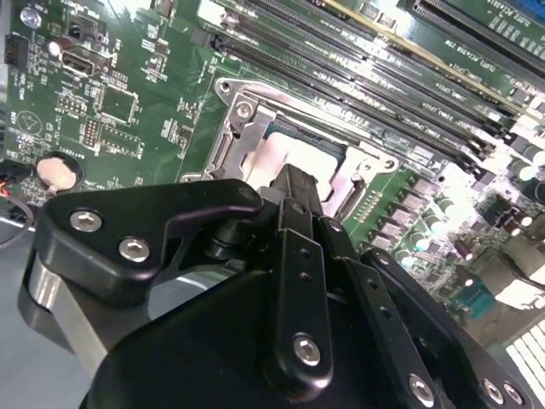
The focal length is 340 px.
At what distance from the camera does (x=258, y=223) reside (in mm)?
112

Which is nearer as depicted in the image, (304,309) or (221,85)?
(304,309)

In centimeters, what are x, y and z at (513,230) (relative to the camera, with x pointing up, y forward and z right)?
(-1.6, 19.1, 13.8)

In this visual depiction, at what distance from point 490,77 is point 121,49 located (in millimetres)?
174

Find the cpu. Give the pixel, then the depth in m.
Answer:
(281, 153), 0.172 m

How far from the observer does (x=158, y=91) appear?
0.164m

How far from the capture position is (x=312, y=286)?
0.081 metres

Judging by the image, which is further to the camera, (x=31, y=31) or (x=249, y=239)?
(x=31, y=31)

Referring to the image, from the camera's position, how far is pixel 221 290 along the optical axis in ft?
0.254

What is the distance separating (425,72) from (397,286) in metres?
0.107

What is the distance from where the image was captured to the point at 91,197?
0.252ft

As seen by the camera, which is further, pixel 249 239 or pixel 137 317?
pixel 249 239

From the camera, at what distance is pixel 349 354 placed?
7.5 centimetres

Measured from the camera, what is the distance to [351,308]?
0.088m

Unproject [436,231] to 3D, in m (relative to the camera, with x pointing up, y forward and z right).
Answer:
(-0.017, 0.197, 0.097)

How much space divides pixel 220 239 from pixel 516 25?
0.159 m

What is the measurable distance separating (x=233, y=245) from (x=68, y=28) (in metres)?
0.124

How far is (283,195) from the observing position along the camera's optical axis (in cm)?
13.3
